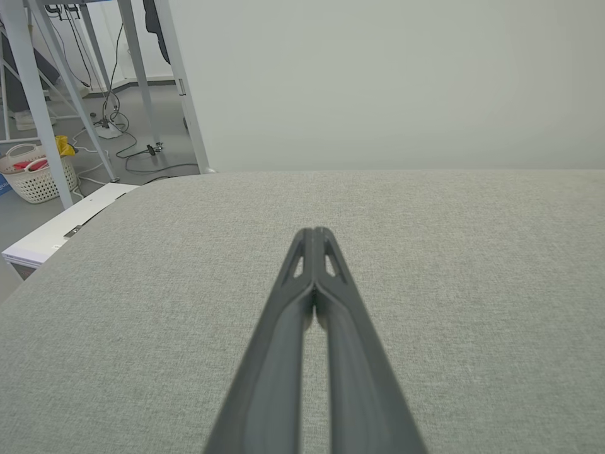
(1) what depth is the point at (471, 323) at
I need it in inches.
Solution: 9.2 in
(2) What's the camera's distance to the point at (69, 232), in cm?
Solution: 71.3 cm
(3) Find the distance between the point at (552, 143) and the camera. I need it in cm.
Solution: 59.3 cm
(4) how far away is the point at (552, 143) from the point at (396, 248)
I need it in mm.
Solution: 534 mm
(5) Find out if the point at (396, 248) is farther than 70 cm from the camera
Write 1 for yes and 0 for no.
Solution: 0
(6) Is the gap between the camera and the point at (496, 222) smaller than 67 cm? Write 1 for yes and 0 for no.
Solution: 1
